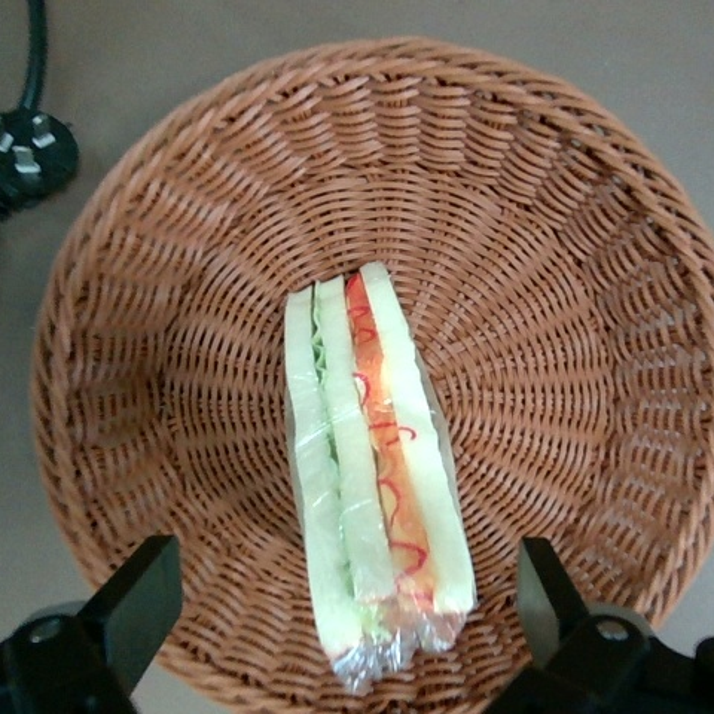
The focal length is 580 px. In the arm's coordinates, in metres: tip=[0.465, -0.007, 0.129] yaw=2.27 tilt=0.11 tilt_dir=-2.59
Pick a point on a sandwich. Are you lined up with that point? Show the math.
Sandwich: at (371, 493)
Where the gripper would land: (356, 532)
Error right in the picture ≈ 0.005 m
Error up in the picture ≈ 0.009 m
Picture right, in the arm's axes = (cos(yaw), sin(yaw)) = (cos(2.27), sin(2.27)) = (-0.644, 0.765)
Picture up, in the arm's axes = (-sin(yaw), cos(yaw)) = (-0.765, -0.644)
Move = error right · picture right + error up · picture up = 0.005 · (-0.644, 0.765) + 0.009 · (-0.765, -0.644) = (-0.010, -0.002) m
Target = tip + move = (0.465, -0.007) + (-0.010, -0.002) = (0.455, -0.009) m
Length of the move = √((-0.010)² + (-0.002)²) = 0.010 m
Lined up (within 0.02 m)? 0.010 < 0.02, so yes
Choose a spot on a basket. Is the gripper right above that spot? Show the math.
Basket: at (586, 298)
Where the gripper would land: (356, 532)
Error right in the picture ≈ 0.106 m
Error up in the picture ≈ 0.076 m
Picture right, in the arm's axes = (cos(yaw), sin(yaw)) = (cos(2.27), sin(2.27)) = (-0.644, 0.765)
Picture up, in the arm's axes = (-sin(yaw), cos(yaw)) = (-0.765, -0.644)
Move = error right · picture right + error up · picture up = 0.106 · (-0.644, 0.765) + 0.076 · (-0.765, -0.644) = (-0.126, 0.032) m
Target = tip + move = (0.465, -0.007) + (-0.126, 0.032) = (0.339, 0.025) m
Length of the move = √((-0.126)² + 0.032²) = 0.130 m
Lined up (within 0.02 m)? 0.130 ≥ 0.02, so no
